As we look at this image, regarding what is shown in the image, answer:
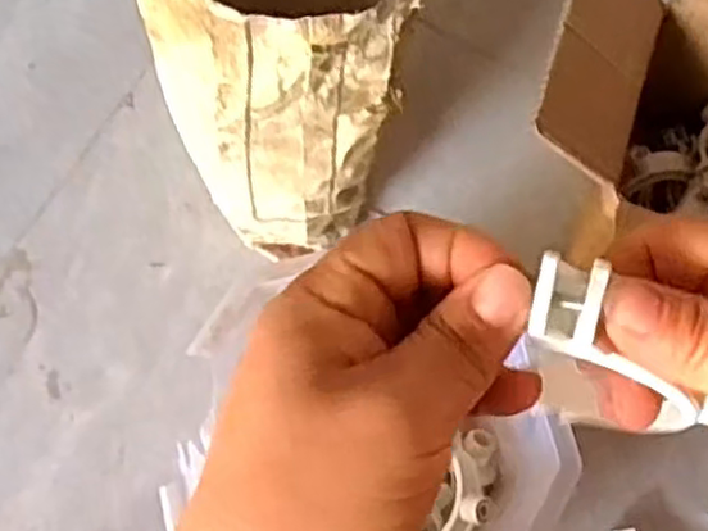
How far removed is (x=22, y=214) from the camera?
2.708ft

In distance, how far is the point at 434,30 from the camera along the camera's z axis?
0.866m

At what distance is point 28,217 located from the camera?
2.713 feet

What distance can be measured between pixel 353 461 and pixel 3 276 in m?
0.677

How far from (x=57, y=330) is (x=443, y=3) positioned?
47.0cm

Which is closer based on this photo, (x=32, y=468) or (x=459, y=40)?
(x=32, y=468)

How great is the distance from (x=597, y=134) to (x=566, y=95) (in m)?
0.036

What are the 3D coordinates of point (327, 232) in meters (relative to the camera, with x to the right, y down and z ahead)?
(-0.021, -0.028, 0.779)

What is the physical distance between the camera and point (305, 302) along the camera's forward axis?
23.0 cm

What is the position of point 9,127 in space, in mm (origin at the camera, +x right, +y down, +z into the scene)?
(-313, -127, 856)

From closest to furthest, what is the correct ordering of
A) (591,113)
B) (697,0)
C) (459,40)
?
1. (591,113)
2. (697,0)
3. (459,40)

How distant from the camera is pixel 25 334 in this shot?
78.8 cm

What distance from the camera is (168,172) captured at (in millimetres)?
833

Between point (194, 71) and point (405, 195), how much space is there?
0.274 m

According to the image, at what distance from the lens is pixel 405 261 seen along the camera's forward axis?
0.788 feet

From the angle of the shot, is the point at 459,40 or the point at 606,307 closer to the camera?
the point at 606,307

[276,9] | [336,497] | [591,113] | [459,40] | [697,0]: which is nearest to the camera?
[336,497]

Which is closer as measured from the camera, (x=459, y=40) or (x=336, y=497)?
(x=336, y=497)

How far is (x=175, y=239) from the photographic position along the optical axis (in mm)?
808

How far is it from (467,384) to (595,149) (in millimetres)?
410

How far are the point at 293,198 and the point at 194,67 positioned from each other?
0.148m

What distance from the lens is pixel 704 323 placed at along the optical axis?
218 mm

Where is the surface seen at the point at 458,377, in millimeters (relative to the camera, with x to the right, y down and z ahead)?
(26, 27, 221)
